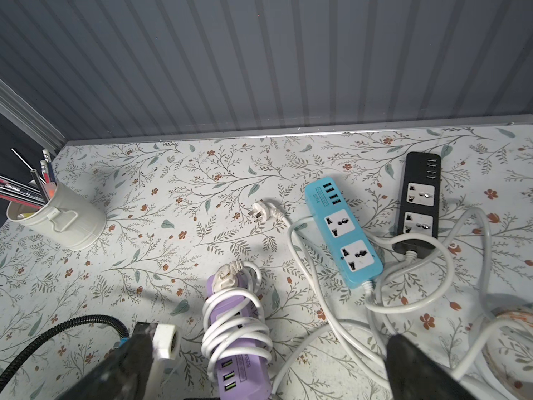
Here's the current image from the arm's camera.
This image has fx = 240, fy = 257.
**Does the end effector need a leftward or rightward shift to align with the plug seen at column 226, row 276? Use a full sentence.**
In the photo, the plug seen at column 226, row 276 is found to the left of the gripper.

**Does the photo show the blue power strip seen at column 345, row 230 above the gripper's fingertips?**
Yes.

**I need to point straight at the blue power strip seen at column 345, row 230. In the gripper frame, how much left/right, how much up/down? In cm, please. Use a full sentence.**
The sideways and vertical offset from the gripper's axis to the blue power strip seen at column 345, row 230 is 10.4 cm to the right and 9.0 cm down.

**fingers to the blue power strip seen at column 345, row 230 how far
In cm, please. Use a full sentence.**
Right now, the blue power strip seen at column 345, row 230 is 27.4 cm from the gripper tips.

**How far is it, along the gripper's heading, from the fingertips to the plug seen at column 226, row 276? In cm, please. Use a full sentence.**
Moving straight along its axis, the tool tip reaches the level of the plug seen at column 226, row 276 after 18.6 cm.

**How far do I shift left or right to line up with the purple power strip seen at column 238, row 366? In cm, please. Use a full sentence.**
The arm's lateral step to align the jaws with the purple power strip seen at column 238, row 366 is 3.6 cm to the left.

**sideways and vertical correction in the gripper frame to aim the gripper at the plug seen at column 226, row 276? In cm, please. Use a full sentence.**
In the tool frame, pointing the fingers straight at the plug seen at column 226, row 276 calls for a shift of 6.1 cm to the left and 12.7 cm down.

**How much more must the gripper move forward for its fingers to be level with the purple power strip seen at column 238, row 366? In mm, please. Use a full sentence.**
The approach-axis offset between the TCP and the purple power strip seen at column 238, row 366 is 102 mm.

